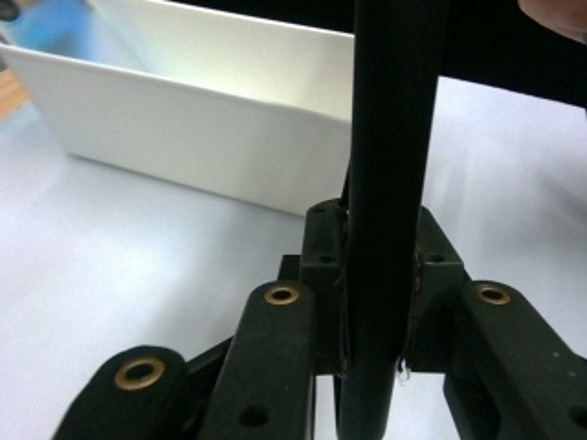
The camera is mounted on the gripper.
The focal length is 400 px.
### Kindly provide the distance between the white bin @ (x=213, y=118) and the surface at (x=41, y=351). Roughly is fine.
The white bin @ (x=213, y=118) and the surface at (x=41, y=351) sit about 160 mm from each other.

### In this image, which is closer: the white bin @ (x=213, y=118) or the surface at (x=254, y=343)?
From the camera's viewpoint, the closer of the white bin @ (x=213, y=118) and the surface at (x=254, y=343) is the surface at (x=254, y=343).

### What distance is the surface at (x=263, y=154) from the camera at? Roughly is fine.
The surface at (x=263, y=154) sits 247 mm from the camera.

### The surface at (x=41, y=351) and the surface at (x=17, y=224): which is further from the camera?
Between the surface at (x=41, y=351) and the surface at (x=17, y=224), the greater distance from the camera belongs to the surface at (x=17, y=224).

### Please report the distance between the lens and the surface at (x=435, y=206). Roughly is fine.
The surface at (x=435, y=206) is at a depth of 294 mm.

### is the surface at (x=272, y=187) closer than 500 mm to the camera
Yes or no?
yes

